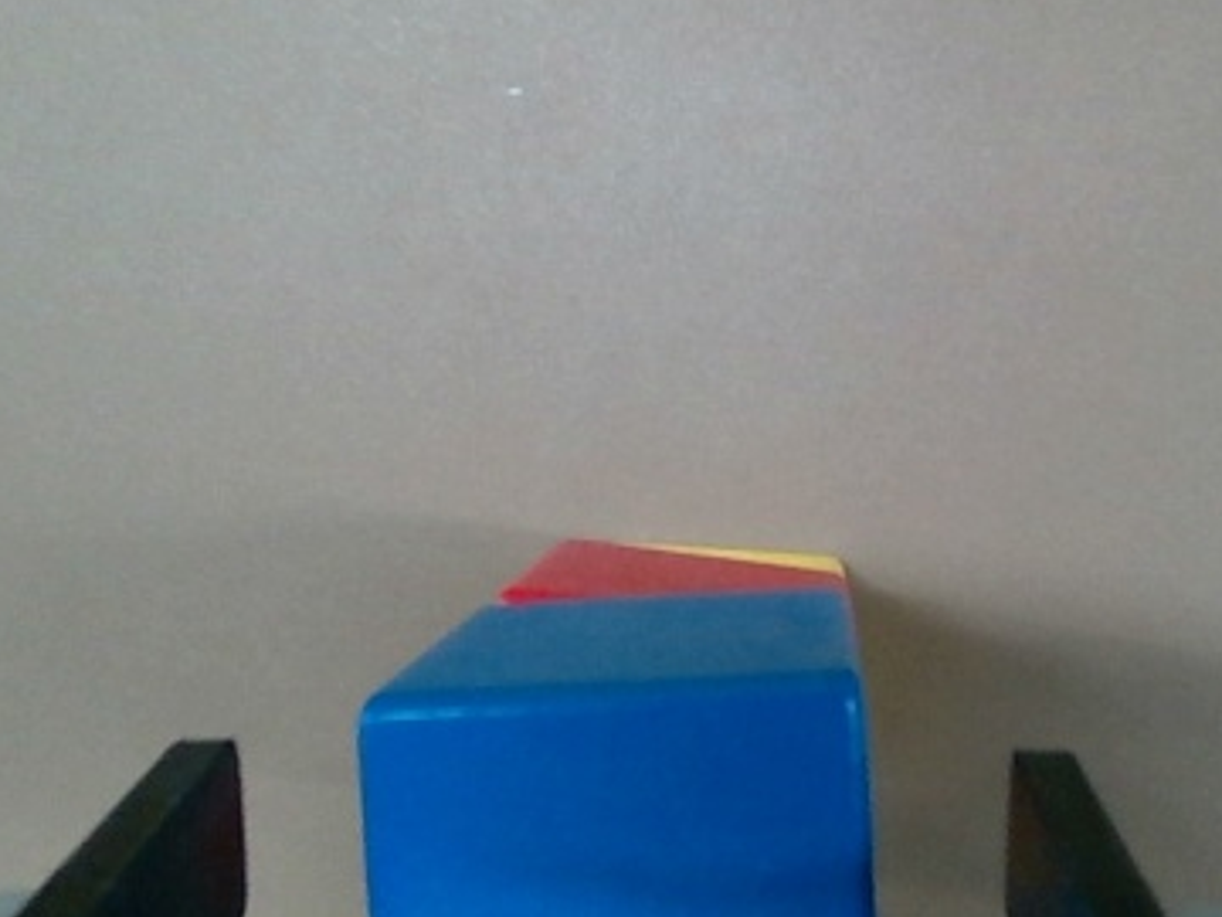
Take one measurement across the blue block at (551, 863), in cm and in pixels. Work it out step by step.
Physical size ≈ 5.0 cm
Edge pixels: (368, 871), (870, 850)
Apparent size = sqrt((870 - 368)^2 + (871 - 850)^2) = 502 px
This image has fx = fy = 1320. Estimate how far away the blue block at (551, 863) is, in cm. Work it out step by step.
Distance = focal length * physical size / apparent size = 1320 * 5.0 / 502 = 13.1 cm
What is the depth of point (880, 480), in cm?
26.7
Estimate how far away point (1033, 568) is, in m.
0.27
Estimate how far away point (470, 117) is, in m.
0.27
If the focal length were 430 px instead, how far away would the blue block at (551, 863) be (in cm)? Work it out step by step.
Distance = focal length * physical size / apparent size = 430 * 5.0 / 502 = 4.3 cm
